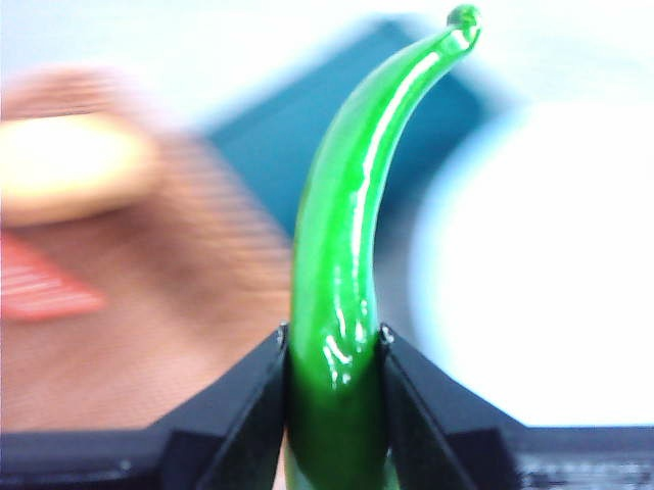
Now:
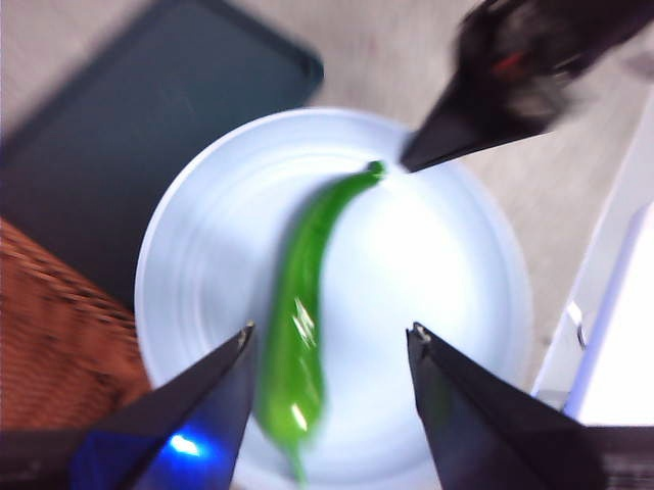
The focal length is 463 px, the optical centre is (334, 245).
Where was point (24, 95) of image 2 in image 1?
[243, 89]
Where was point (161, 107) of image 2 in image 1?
hidden
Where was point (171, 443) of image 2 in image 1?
on the gripper
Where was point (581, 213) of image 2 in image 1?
out of view
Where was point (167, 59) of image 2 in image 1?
hidden
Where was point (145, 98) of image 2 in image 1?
hidden
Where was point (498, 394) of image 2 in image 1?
on the gripper
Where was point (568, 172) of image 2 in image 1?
out of view
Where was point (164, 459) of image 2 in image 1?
on the gripper
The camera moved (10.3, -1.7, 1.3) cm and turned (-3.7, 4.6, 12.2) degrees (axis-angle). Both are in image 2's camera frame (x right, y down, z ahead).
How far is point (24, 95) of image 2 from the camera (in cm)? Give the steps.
Same point in image 1: (243, 89)
Lens distortion: small
Without the rotation = (243, 89) rotated by (3.7, -4.6, -12.2) degrees = (165, 79)
Disparity in x = 165 - 24 = 141 px
Pixels from centre = 165 - 334 = -169 px
Depth = (focal length * move right - pixels from centre * move ahead) / disparity = (463 * 10.3 - (-169) * 1.3) / 141 = (4768.9 - (-219.7)) / 141 = 4988.6 / 141 = 35.4 cm
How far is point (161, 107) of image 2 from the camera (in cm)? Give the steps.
Same point in image 1: hidden, so can't triangulate
Depth ≈ 36.3 cm
